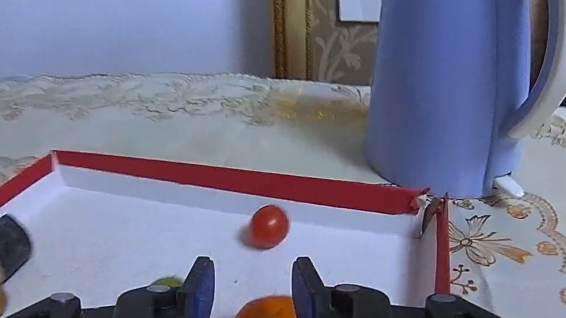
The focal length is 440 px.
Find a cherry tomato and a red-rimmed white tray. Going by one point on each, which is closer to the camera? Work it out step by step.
Cherry tomato: pixel (268, 225), depth ≈ 28.0 cm
Red-rimmed white tray: pixel (235, 177), depth ≈ 31.8 cm
Depths: 28.0 < 31.8
Closer: cherry tomato
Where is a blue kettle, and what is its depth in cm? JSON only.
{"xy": [452, 48], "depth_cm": 29.3}
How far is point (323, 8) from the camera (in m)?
0.83
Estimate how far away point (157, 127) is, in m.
0.49
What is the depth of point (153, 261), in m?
0.28
